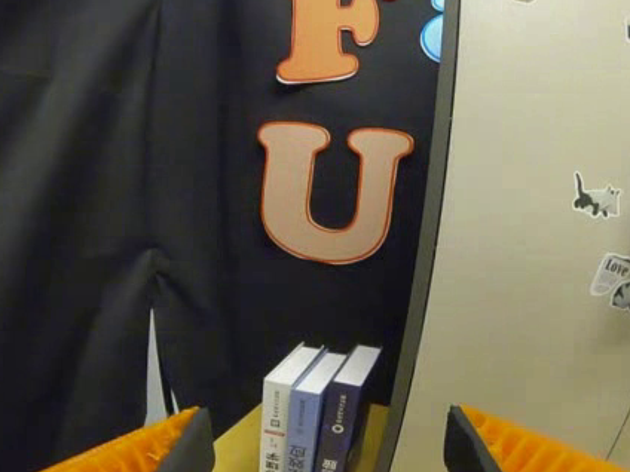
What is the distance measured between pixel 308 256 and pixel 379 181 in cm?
23.6

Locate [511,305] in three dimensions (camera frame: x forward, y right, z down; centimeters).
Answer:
(43.0, 18.9, 8.0)

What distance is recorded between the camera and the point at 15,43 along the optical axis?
24.13 inches

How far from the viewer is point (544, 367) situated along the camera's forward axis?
1.402 feet

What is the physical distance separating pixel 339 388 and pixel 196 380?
0.742m

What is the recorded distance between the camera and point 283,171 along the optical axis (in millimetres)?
998

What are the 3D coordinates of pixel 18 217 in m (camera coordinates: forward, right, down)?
(0.686, -0.497, -0.021)

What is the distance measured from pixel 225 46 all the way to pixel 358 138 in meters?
0.418

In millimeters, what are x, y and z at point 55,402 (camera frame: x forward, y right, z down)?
(801, -516, 394)

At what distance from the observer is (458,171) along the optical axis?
0.430 meters

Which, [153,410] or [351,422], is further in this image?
[153,410]

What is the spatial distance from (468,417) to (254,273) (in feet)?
3.129

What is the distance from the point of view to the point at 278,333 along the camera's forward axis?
42.93 inches

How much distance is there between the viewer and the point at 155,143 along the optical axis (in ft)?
3.340

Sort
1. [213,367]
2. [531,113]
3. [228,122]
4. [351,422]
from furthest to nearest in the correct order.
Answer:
[213,367], [228,122], [351,422], [531,113]

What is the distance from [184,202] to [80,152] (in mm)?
294

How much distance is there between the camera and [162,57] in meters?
0.996

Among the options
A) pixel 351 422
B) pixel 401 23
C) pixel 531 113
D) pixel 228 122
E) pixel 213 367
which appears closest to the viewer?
pixel 531 113

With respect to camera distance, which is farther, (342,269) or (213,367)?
(213,367)

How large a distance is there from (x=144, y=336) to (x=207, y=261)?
255 mm

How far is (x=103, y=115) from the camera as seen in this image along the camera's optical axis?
0.873m

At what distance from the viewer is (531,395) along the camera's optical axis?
43.4 cm

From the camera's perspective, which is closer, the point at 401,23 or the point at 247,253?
the point at 401,23
